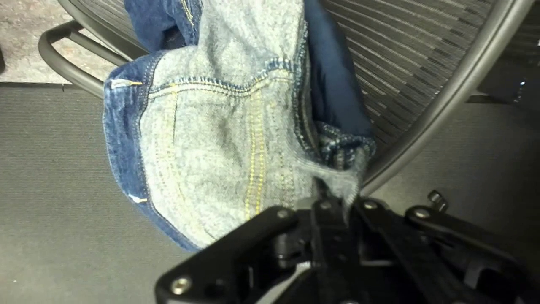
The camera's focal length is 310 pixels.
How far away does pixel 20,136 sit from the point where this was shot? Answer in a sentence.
From the viewpoint of this photo, pixel 20,136 is 1.24 meters away.
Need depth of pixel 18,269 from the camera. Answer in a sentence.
In camera coordinates, pixel 18,269 has a depth of 1.54 meters.
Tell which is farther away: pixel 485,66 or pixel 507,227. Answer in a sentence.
From the camera's viewpoint, the farther of pixel 485,66 and pixel 507,227 is pixel 507,227.
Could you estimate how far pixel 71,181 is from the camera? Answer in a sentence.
The camera is separated from pixel 71,181 by 1.34 meters.
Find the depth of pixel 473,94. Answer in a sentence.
The estimated depth of pixel 473,94 from the camera is 1.32 meters.
